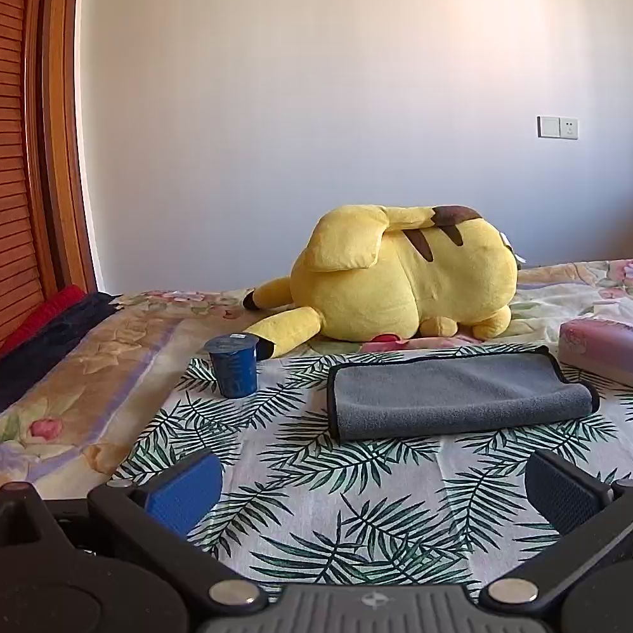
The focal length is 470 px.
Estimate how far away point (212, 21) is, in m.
1.412
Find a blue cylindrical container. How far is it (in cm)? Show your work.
Location: (233, 352)
Edge pixels: (231, 333), (231, 398)
Apparent size = 398 - 333 = 65 px
Real size ≈ 8.0 cm
Distance = focal length × real size / apparent size = 470 × 8.0 / 65 = 57.8 cm
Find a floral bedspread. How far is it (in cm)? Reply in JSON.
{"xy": [74, 427], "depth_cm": 49.8}
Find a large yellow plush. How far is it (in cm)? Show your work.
Location: (377, 269)
Edge pixels: (374, 205), (384, 333)
Apparent size = √((384 - 374)² + (333 - 205)²) = 128 px
Real size ≈ 21.4 cm
Distance = focal length × real size / apparent size = 470 × 21.4 / 128 = 78.6 cm
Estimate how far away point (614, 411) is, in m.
0.494
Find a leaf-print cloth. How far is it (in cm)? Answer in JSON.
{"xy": [310, 507], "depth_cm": 37.1}
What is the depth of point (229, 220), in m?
1.723
